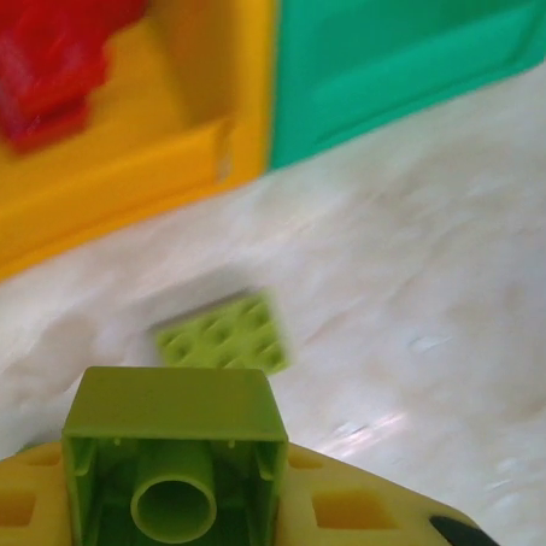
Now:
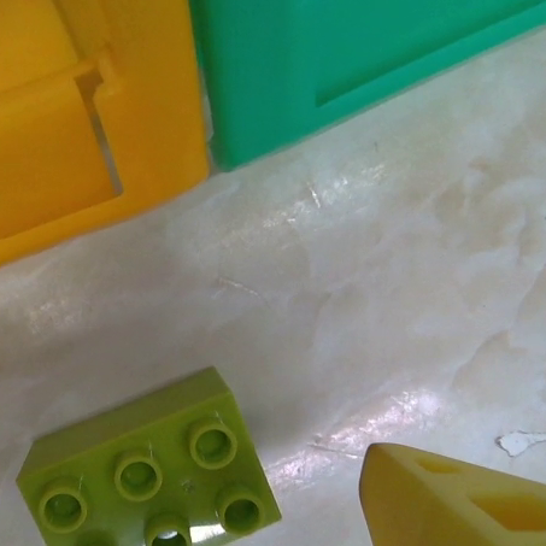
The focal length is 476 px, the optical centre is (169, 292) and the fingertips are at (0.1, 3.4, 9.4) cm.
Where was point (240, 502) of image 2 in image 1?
[268, 355]
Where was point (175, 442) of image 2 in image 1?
[236, 318]
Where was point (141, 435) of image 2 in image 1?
[218, 314]
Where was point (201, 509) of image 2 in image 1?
[248, 357]
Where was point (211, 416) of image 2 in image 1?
[256, 304]
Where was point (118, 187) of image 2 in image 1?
[225, 174]
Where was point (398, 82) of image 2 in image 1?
[356, 132]
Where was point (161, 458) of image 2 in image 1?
[228, 327]
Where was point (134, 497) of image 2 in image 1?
[215, 344]
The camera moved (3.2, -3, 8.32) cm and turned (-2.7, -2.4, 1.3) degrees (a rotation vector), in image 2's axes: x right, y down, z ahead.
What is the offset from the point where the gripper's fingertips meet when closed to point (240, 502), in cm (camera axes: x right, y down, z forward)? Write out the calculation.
Same point in image 1: (268, 355)
Lens distortion: small
Without the rotation = (268, 355) rotated by (2.7, 2.4, -1.3) degrees = (290, 330)
Disparity in y = 330 - 502 = -172 px
Pixels from centre = 330 - 292 = 38 px
Depth = (focal length * move down - pixels from centre * move ahead) / disparity = (476 * (-3) - 38 * 8.32) / (-172) = (-1428 - 316.16) / (-172) = -1744.16 / (-172) = 10.1 cm
Right of the camera = (x - centre x) * depth / focal length = (240 - 169) * 10.1 / 476 = 1.5 cm
Down from the camera = (y - centre y) * depth / focal length = (502 - 292) * 10.1 / 476 = 4.5 cm
Offset = (right, down, depth) - fingertips = (1.5, 4.5, 10.1) - (0.1, 3.4, 9.4) = (1.4, 1.1, 0.7) cm
Between the fingers? maybe
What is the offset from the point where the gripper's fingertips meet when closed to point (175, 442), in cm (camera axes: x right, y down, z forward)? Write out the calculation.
Same point in image 1: (236, 318)
Lens distortion: small
Without the rotation = (236, 318) rotated by (2.7, 2.4, -1.3) degrees = (257, 294)
Disparity in y = 294 - 442 = -148 px
Pixels from centre = 294 - 292 = 2 px
Depth = (focal length * move down - pixels from centre * move ahead) / disparity = (476 * (-3) - 2 * 8.32) / (-148) = (-1428 - 16.64) / (-148) = -1444.64 / (-148) = 9.8 cm
Right of the camera = (x - centre x) * depth / focal length = (175 - 169) * 9.8 / 476 = 0.1 cm
Down from the camera = (y - centre y) * depth / focal length = (442 - 292) * 9.8 / 476 = 3.1 cm
Offset = (right, down, depth) - fingertips = (0.1, 3.1, 9.8) - (0.1, 3.4, 9.4) = (0.0, -0.3, 0.4) cm
Between the fingers? maybe
